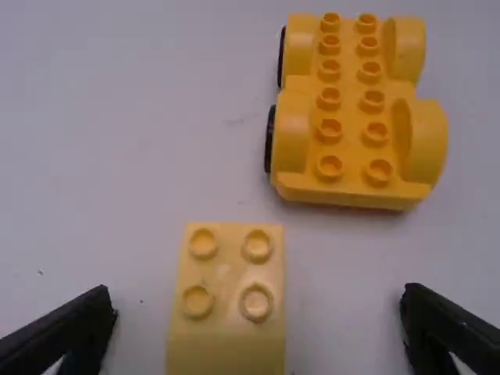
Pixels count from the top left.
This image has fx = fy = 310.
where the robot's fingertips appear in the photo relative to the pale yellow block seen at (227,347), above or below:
above
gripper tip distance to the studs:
2 centimetres
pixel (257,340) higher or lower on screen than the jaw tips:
lower
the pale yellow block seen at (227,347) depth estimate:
7 centimetres
